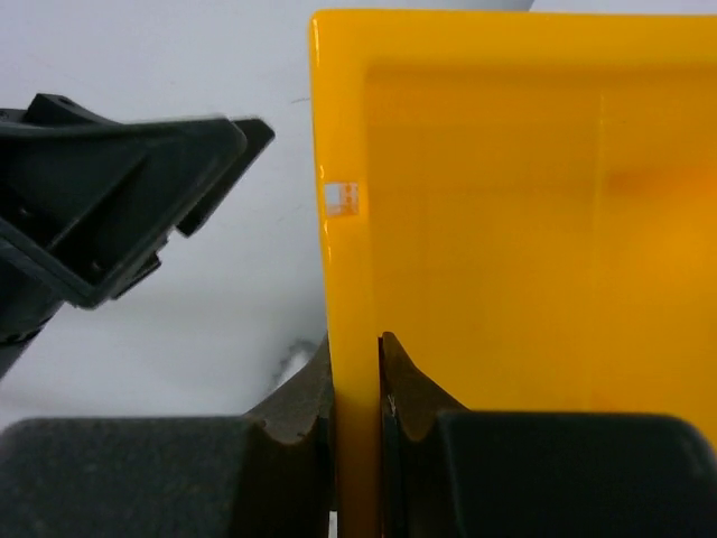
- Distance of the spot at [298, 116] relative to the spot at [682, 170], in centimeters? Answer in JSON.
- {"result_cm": 52}
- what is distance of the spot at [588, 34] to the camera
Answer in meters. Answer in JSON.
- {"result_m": 0.10}
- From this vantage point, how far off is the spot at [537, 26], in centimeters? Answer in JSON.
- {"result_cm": 9}
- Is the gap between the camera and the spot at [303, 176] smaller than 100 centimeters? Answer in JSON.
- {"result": true}
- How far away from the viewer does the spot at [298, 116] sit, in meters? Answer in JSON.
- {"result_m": 0.61}
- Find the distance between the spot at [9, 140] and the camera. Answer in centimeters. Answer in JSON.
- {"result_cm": 15}
